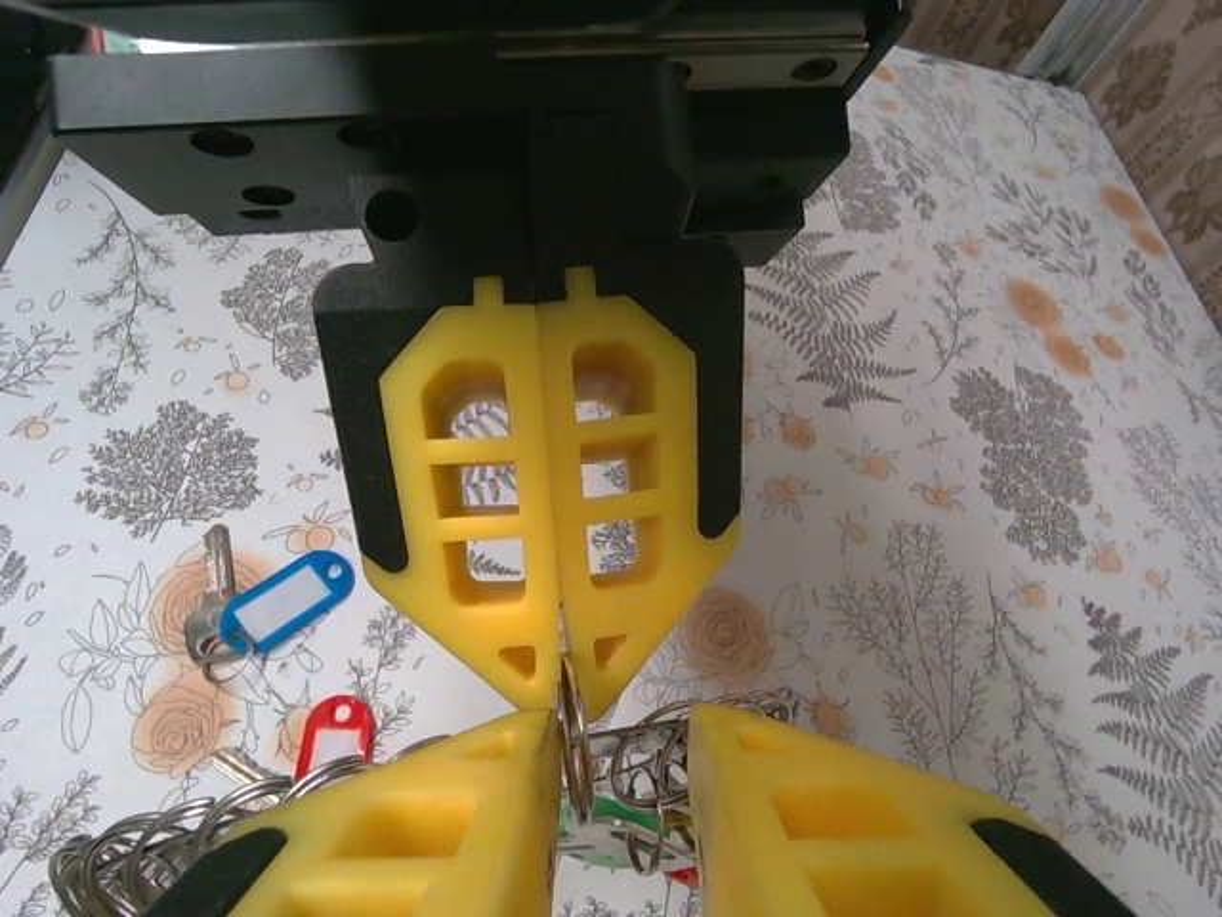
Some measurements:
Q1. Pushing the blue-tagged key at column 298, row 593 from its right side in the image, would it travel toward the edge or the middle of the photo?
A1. the edge

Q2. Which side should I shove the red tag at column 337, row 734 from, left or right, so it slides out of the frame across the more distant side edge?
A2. left

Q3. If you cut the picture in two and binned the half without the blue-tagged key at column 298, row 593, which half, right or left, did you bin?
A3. right

